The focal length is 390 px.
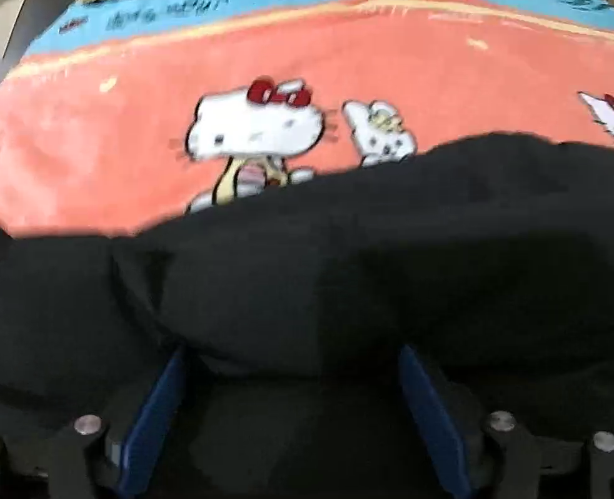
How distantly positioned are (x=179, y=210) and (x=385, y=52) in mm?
357

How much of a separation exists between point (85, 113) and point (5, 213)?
17.2 centimetres

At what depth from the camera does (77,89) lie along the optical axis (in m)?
0.445

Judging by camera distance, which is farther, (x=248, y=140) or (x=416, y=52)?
(x=416, y=52)

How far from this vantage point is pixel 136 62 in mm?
480

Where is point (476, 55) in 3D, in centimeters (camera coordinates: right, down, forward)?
(25.0, -28.0, 47.0)

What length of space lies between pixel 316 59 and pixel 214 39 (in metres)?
0.178

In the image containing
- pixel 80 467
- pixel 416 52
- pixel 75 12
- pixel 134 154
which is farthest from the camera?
pixel 75 12

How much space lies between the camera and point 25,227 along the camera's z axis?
27.7cm

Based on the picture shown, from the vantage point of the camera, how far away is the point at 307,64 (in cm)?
44.5

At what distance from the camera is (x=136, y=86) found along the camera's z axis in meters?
0.429

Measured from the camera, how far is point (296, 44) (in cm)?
48.1

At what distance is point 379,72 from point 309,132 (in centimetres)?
15.4

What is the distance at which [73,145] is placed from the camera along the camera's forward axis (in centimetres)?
35.5

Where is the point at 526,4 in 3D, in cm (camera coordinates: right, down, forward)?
(51.2, -55.8, 64.2)

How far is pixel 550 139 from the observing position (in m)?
0.359

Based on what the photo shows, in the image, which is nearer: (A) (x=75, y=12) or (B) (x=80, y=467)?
(B) (x=80, y=467)

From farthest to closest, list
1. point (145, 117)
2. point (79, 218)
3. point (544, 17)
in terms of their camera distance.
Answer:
point (544, 17)
point (145, 117)
point (79, 218)

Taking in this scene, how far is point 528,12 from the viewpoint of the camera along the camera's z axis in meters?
0.613

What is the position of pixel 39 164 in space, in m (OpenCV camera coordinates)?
(-0.293, -0.093, 0.339)

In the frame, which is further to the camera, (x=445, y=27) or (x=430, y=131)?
(x=445, y=27)

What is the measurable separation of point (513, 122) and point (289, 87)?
0.854ft

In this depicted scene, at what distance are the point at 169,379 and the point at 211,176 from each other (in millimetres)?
245
